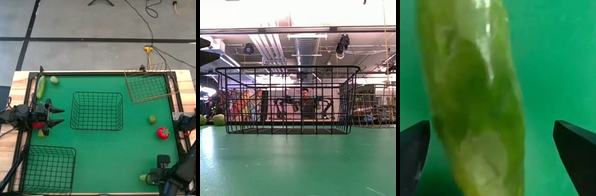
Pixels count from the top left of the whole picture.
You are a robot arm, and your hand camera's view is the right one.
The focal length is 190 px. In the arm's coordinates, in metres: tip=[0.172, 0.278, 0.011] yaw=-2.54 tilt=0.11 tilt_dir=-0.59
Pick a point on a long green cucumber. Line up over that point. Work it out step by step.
Long green cucumber: pixel (474, 99)
Going straight down, the gripper lands at: (499, 132)
Error right in the picture ≈ -0.013 m
Error up in the picture ≈ 0.020 m
Picture right, in the arm's axes = (cos(yaw), sin(yaw)) = (cos(-2.54), sin(-2.54)) = (-0.824, -0.566)
Picture up, in the arm's axes = (-sin(yaw), cos(yaw)) = (0.566, -0.824)
Move = error right * picture right + error up * picture up = -0.013 * (-0.824, -0.566) + 0.020 * (0.566, -0.824) = (0.022, -0.009) m
New position = tip + move = (0.172, 0.278) + (0.022, -0.009) = (0.194, 0.269) m
Distance to move = sqrt(0.022^2 + (-0.009)^2) = 0.024 m
Lined up already (within 0.02 m)? 0.024 >= 0.02, so no
